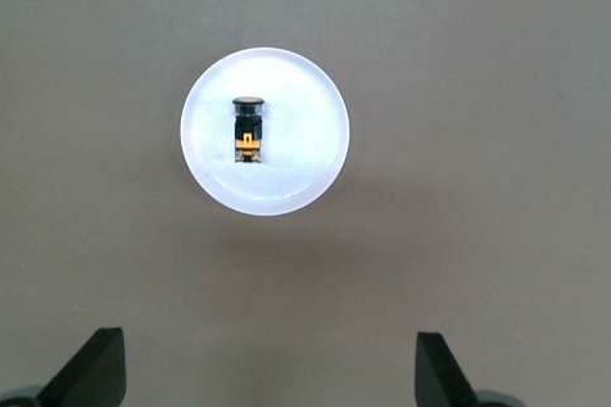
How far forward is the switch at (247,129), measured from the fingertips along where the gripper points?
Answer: 36.9 centimeters
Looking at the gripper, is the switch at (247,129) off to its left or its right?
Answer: Left
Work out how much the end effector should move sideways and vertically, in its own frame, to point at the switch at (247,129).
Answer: 4.9 centimeters to the left; 5.4 centimeters up
